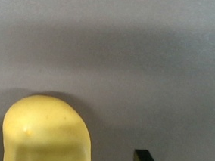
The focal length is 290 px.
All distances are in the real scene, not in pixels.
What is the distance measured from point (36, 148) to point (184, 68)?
111 millimetres

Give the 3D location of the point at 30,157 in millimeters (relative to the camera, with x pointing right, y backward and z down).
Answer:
(-40, -150, 40)

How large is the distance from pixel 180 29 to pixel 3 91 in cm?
12.2

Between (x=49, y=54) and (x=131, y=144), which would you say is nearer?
(x=49, y=54)

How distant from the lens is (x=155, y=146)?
0.211m

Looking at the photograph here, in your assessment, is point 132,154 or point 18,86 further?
point 132,154

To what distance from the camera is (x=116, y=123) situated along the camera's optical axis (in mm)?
203

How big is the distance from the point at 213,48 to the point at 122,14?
66 millimetres

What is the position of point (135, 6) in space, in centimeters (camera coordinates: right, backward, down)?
(1.8, -18.9, -4.8)

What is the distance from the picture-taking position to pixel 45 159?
0.496ft

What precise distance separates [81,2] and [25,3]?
0.116 ft

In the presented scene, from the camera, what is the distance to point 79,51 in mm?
189

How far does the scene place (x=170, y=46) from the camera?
0.199 metres

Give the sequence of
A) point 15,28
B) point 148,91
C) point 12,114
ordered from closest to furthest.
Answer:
point 12,114 < point 15,28 < point 148,91

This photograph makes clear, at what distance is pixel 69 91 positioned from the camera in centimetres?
19.3

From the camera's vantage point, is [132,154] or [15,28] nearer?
[15,28]

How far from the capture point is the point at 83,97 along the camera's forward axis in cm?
19.6

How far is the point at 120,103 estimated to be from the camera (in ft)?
0.659

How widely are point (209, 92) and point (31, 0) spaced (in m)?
0.133

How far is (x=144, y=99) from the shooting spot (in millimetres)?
203

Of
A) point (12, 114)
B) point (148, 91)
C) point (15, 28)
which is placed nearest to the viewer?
point (12, 114)

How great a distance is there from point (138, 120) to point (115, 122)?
16 mm

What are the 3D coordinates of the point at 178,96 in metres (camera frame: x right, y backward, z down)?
(0.047, -0.207, 0.010)
